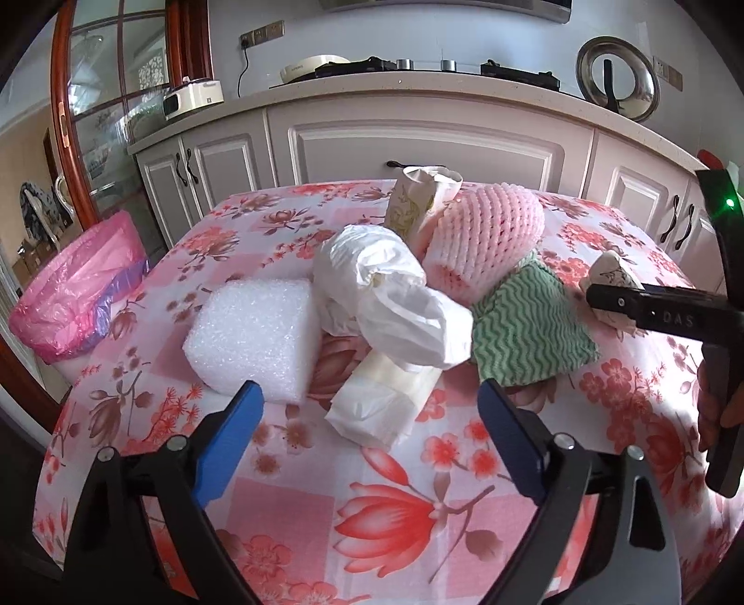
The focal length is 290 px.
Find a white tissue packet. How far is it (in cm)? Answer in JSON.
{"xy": [375, 408], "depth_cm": 13.3}
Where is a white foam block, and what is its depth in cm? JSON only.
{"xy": [256, 330], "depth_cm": 14.2}
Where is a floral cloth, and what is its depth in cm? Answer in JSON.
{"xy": [321, 520], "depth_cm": 11.2}
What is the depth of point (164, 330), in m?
0.215
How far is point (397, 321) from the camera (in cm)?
10.6
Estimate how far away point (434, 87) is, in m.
0.406
